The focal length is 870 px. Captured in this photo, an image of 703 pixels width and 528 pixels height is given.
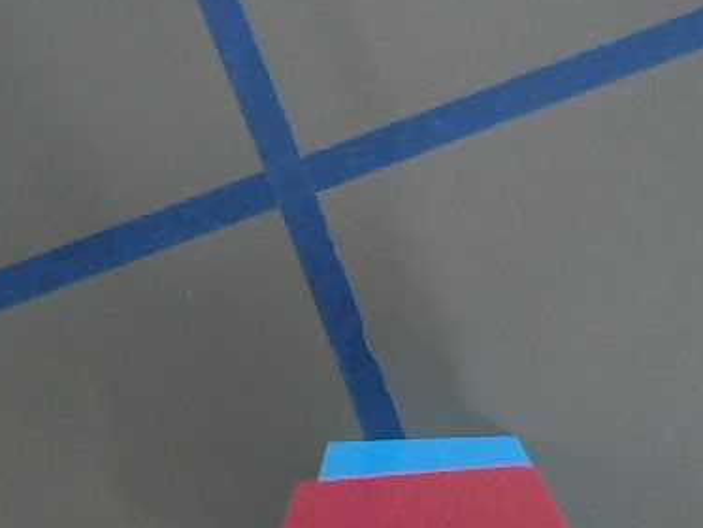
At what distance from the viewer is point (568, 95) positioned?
22.4cm

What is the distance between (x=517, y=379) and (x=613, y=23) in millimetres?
97

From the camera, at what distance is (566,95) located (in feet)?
0.734

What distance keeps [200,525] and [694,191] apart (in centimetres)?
15.6

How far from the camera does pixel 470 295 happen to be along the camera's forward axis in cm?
22.9

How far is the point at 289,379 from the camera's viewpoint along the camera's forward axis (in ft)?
0.766

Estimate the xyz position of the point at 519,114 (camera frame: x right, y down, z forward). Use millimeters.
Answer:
(44, -39, 225)

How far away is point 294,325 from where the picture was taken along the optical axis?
23.2cm

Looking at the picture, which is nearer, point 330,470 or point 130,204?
point 330,470

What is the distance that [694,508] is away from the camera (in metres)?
0.231

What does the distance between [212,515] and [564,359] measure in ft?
0.330

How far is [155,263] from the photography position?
233 mm

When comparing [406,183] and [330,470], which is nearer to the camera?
[330,470]

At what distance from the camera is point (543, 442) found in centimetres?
23.1

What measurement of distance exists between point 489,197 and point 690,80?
0.203 ft

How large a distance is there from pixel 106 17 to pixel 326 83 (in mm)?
59

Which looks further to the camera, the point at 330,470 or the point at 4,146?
the point at 4,146

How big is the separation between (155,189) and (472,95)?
3.37 inches

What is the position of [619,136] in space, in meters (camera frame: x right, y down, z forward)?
(0.070, -0.033, 0.224)

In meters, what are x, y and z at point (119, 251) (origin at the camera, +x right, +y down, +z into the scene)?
(-0.059, -0.003, 0.233)

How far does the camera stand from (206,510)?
237 millimetres
